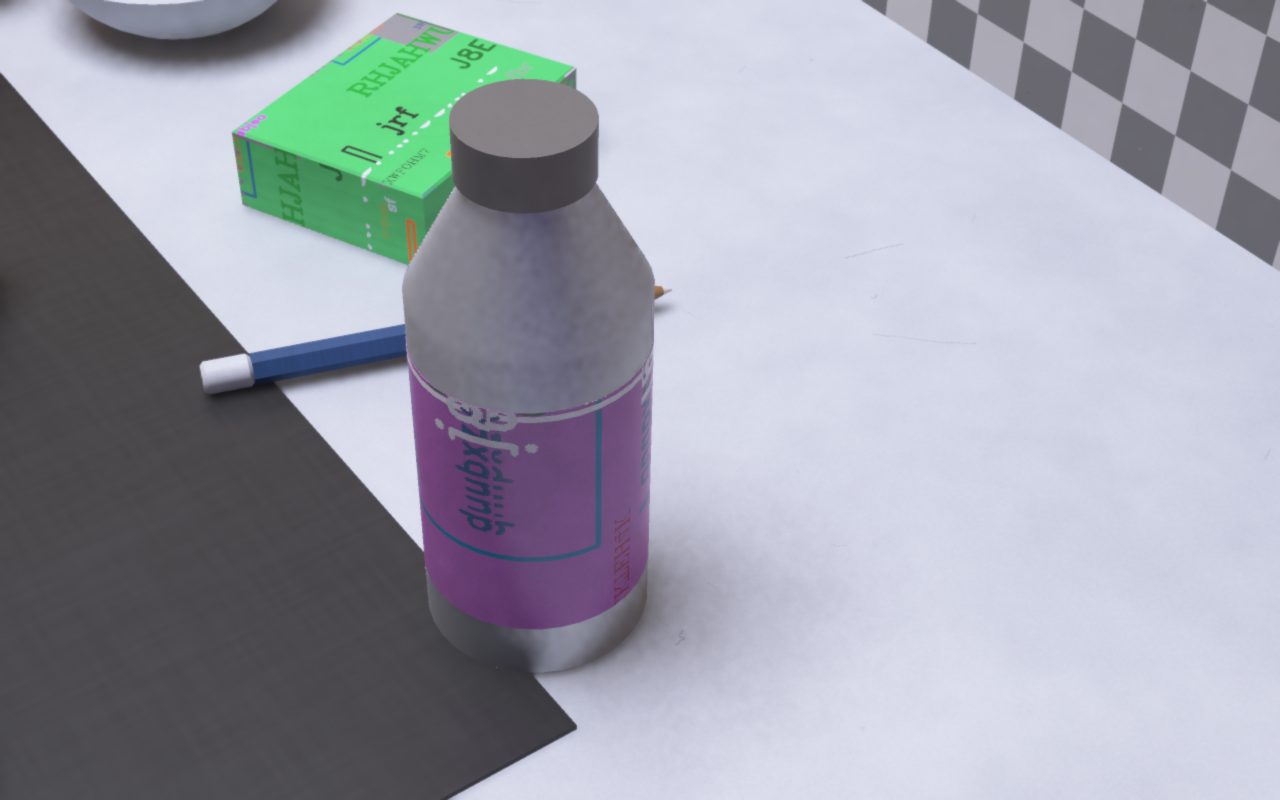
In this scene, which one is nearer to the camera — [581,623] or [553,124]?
[553,124]

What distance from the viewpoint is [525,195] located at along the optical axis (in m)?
0.364

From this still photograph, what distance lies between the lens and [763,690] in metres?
0.436

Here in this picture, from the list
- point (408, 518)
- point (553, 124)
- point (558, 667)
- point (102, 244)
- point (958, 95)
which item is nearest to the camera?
point (553, 124)

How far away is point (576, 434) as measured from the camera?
1.283 ft

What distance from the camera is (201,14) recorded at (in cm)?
63.6

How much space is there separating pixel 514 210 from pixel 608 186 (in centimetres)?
23.4

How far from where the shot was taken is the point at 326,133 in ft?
1.857

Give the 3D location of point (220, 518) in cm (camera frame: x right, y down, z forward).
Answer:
(-10.8, 3.0, 47.5)

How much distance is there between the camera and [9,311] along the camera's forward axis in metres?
0.540

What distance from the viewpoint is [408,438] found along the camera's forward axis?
502 mm

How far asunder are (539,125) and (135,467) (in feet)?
0.596

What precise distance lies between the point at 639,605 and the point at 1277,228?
0.812 ft

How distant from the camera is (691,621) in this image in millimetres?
452

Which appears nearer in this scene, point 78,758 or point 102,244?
point 78,758

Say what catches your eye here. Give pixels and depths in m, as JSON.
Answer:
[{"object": "box", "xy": [374, 134], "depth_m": 0.566}]

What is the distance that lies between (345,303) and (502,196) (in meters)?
0.193

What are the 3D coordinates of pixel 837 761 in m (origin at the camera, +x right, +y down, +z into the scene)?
(0.045, 0.082, 0.420)
